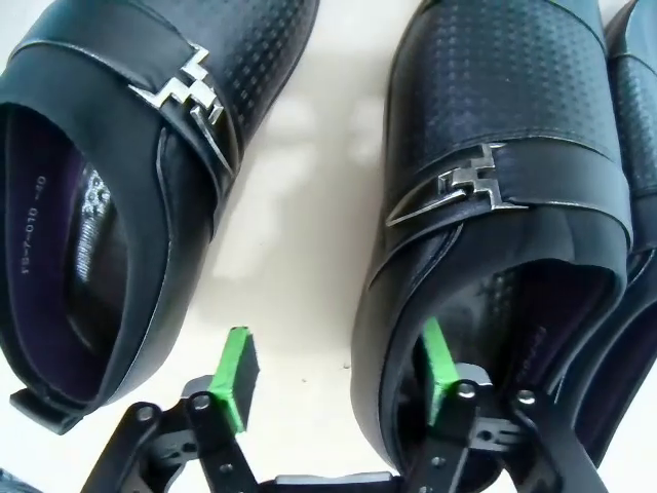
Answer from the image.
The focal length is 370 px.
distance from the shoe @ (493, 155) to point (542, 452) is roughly 83 millimeters
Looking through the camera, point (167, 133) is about 87 millimeters away.
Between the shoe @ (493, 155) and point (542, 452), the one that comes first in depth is point (542, 452).
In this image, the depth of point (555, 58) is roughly 106 millimeters.
